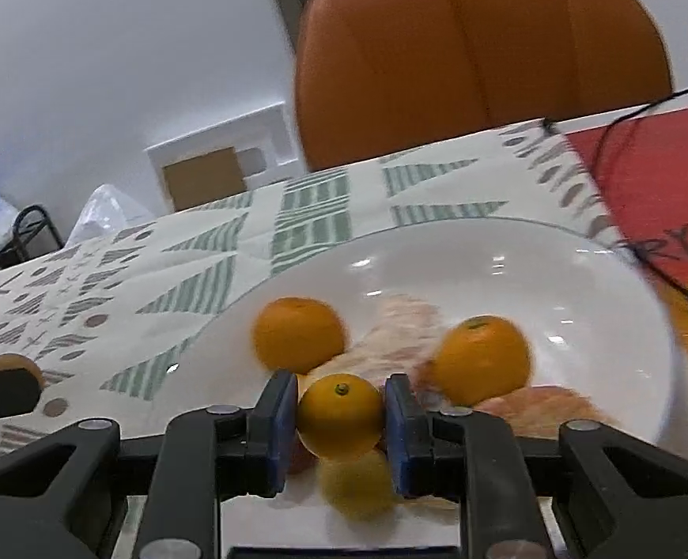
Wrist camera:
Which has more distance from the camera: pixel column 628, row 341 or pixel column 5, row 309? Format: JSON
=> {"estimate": "pixel column 5, row 309"}
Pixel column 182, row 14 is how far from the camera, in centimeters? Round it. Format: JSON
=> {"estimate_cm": 153}
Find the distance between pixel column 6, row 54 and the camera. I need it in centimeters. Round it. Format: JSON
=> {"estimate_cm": 158}
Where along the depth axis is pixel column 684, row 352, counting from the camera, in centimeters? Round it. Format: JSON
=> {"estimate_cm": 21}
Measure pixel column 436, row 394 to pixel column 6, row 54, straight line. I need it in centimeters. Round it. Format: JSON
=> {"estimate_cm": 192}
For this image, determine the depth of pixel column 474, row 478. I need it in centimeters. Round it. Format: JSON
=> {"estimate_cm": 8}
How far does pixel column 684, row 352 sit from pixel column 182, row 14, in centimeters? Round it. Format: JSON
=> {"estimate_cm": 166}
